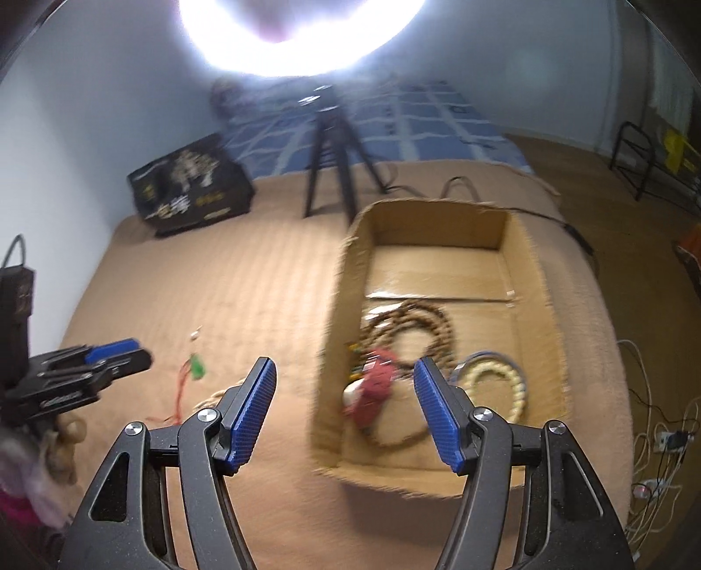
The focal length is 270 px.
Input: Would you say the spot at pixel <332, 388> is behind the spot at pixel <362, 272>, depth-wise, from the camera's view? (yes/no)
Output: no
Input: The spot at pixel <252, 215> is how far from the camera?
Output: 427 millimetres
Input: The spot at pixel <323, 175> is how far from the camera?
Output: 455 millimetres
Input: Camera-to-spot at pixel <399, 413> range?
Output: 201 millimetres
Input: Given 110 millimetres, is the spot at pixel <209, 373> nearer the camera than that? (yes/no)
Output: no
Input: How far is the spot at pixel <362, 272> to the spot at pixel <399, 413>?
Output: 141 millimetres
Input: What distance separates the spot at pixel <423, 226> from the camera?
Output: 289 millimetres
